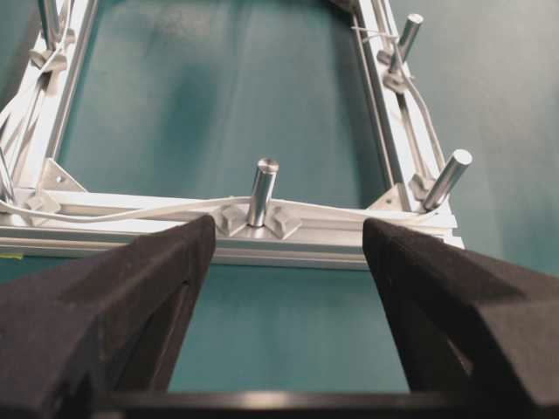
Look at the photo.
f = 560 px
Input: Relative to the camera, is pixel <235, 34> farther off than pixel <304, 138>? Return a boolean.
Output: true
Input: What is the distance between pixel <244, 20> and pixel <304, 138>, measured point to point? Answer in meters. Tell me briefly.
Output: I get 0.161 m.
Input: Distance from pixel <484, 361> to pixel <497, 152>? Answer in meters. Tell me briefly.
Output: 0.429 m or so.
Input: Quick one: pixel <497, 152> nearer the lens than pixel <291, 345>? Return a boolean.
Output: false
